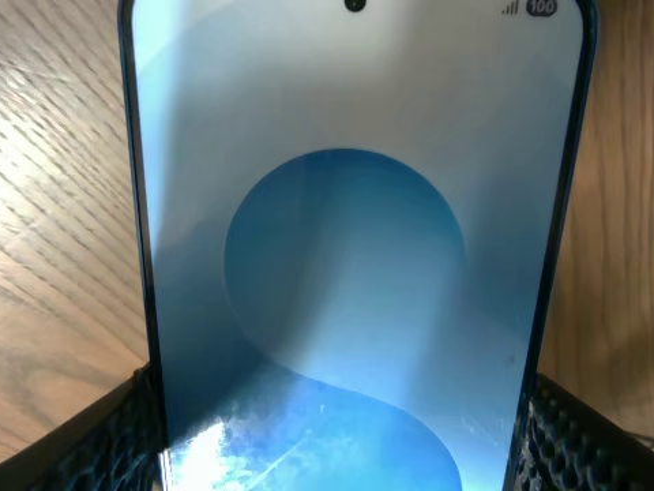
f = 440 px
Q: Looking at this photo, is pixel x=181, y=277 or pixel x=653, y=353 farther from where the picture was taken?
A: pixel x=653, y=353
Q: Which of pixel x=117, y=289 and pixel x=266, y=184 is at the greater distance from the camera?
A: pixel x=117, y=289
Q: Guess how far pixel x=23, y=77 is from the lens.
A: 13.9 cm
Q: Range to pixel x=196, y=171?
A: 7.8 cm
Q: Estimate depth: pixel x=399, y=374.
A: 8.7 cm
